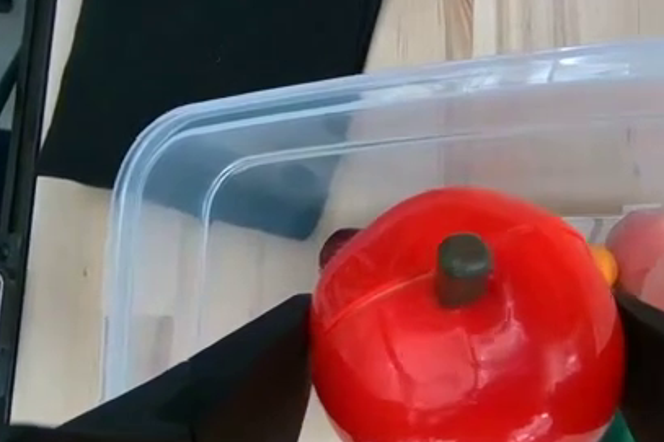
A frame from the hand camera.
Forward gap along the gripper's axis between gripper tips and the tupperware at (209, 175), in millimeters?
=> 54 millimetres
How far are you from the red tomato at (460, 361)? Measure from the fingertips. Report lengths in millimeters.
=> 31 millimetres
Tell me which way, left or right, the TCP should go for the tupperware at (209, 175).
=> left
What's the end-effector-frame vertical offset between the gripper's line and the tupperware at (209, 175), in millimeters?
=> up: 15 millimetres
